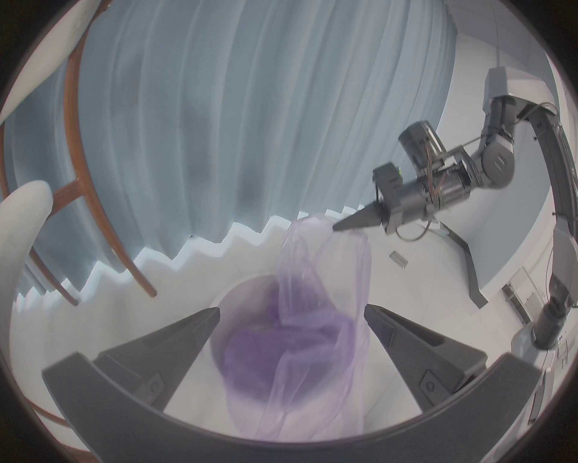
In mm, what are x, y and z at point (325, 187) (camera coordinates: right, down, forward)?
(196, -240, 803)

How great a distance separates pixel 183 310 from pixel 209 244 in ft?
0.96

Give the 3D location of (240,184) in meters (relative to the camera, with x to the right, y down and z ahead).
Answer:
(-0.180, -0.181, 0.555)

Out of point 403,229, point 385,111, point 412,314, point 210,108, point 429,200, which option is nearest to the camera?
point 429,200

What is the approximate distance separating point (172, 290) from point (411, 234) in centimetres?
157.2

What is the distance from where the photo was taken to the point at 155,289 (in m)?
0.40

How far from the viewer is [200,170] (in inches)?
15.67

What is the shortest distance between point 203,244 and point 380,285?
0.80 metres

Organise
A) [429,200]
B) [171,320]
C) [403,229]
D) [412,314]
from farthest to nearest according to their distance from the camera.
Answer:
1. [403,229]
2. [412,314]
3. [171,320]
4. [429,200]

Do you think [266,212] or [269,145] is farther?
[266,212]

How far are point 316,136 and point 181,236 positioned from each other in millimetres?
637

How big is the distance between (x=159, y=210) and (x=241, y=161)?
0.31m

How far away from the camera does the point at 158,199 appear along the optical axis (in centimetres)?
35.6

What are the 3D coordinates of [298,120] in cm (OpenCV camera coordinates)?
(3.7, -42.5, 51.3)

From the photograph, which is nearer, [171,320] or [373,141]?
[171,320]

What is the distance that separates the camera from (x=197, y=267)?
0.51 metres

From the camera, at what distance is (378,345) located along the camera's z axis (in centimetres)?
40.5

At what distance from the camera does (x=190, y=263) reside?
519 millimetres

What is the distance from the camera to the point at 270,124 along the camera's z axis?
42.3 cm

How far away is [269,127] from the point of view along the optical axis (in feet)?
1.41

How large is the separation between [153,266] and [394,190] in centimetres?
72.3

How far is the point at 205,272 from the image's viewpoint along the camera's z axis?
509mm

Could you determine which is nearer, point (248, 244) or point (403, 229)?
point (248, 244)
